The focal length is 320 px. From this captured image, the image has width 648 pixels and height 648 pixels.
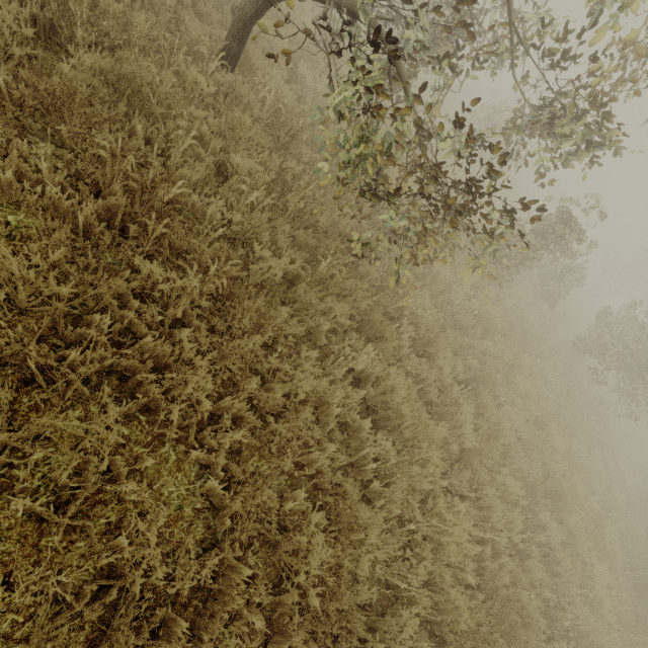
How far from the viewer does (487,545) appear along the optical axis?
4.83 metres

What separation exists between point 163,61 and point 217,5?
11.0 ft

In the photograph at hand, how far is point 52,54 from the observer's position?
3.54 m

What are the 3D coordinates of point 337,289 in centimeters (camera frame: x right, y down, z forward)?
(18, -47, 436)

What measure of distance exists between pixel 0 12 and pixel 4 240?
6.76 ft

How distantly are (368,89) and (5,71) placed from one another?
3.19 metres

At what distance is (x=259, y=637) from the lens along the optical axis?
2.58 m

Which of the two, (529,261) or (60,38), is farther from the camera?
(529,261)

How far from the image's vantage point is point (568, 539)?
604 centimetres

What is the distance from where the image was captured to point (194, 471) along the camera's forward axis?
2783mm

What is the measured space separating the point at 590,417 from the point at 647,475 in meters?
4.12

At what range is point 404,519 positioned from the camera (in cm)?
414

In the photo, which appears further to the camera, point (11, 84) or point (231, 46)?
point (231, 46)

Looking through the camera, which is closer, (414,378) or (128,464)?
(128,464)

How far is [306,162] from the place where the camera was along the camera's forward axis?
5.76 metres

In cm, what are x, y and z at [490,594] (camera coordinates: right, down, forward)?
(222, 360, 431)

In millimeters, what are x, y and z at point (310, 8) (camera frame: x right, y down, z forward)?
(-397, -9164, 9414)

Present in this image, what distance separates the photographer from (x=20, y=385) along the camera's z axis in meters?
2.28

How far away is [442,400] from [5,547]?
18.7 ft

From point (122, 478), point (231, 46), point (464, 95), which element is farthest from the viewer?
point (464, 95)

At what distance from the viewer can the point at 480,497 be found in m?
5.07

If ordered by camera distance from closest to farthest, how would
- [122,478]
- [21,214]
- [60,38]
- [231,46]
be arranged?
1. [122,478]
2. [21,214]
3. [60,38]
4. [231,46]

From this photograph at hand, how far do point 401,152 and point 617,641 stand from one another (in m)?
9.09
